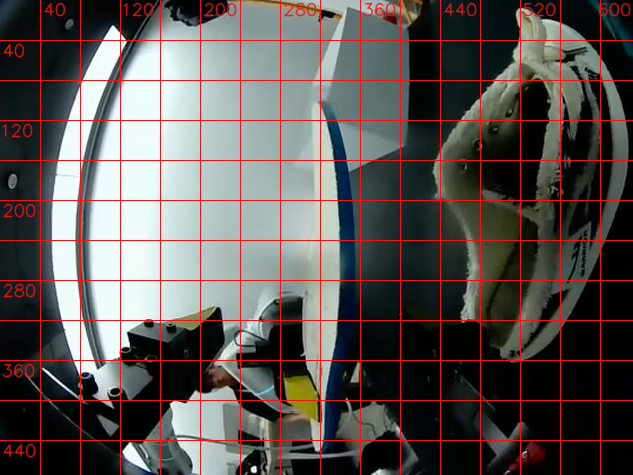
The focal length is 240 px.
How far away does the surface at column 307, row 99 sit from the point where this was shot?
147.8 centimeters
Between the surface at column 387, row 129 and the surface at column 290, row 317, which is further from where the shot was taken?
the surface at column 387, row 129
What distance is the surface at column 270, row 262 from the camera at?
161.7 centimeters
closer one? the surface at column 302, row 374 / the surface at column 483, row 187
the surface at column 483, row 187
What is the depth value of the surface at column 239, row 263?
157.7 centimeters
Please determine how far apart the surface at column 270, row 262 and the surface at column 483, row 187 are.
156.8 centimeters
